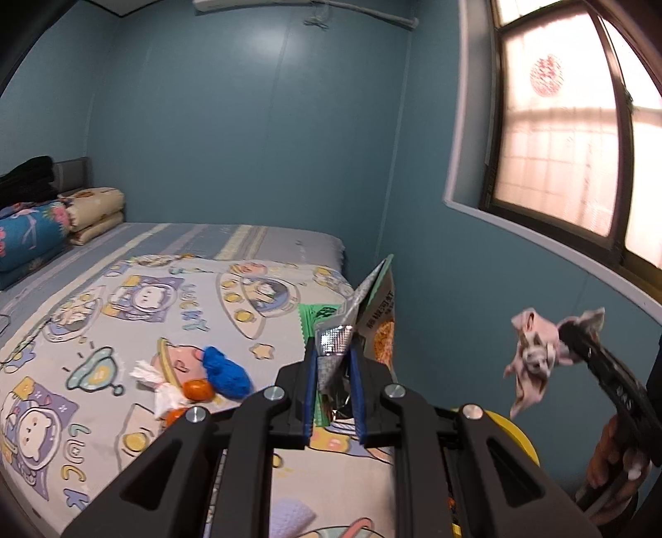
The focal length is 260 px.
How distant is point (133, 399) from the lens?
0.34 meters

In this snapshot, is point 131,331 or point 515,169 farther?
point 515,169

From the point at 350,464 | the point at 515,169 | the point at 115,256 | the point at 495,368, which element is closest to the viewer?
the point at 350,464

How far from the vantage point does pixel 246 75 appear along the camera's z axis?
124.5cm

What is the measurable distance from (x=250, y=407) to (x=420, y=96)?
159.4 cm

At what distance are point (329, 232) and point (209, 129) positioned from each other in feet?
3.78

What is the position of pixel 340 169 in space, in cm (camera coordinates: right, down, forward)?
(6.1, -74.4, 158.1)

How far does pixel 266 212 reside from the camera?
167.7cm

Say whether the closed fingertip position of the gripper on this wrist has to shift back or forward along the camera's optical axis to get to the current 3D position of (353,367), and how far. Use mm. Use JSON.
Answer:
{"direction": "back", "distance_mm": 36}

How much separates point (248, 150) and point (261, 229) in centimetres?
56.0

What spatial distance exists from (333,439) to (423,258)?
90.6 centimetres

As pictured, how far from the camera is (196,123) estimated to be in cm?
135.6

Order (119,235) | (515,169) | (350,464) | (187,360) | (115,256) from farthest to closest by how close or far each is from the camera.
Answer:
(119,235) > (115,256) > (515,169) > (187,360) > (350,464)

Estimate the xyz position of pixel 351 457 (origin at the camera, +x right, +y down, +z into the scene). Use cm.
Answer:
(3.0, 27.4, 32.6)

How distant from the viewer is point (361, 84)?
4.366 ft

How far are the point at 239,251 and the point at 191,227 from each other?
63.2cm

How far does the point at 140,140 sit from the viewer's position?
4.364ft

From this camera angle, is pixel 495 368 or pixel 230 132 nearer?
pixel 495 368

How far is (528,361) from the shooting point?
5.58 inches

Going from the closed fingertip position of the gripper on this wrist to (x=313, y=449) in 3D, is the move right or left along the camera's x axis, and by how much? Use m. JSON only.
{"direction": "left", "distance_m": 0.028}

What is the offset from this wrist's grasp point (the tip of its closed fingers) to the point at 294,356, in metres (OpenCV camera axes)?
(-0.078, 0.127, 0.394)

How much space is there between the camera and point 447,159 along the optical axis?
0.87m

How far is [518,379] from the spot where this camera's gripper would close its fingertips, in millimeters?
155

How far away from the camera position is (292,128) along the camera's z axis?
144.8 centimetres

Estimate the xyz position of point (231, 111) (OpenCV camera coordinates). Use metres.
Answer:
(-0.681, -1.153, 1.353)

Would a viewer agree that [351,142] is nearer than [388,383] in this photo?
No

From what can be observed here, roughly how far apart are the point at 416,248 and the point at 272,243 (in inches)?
29.58
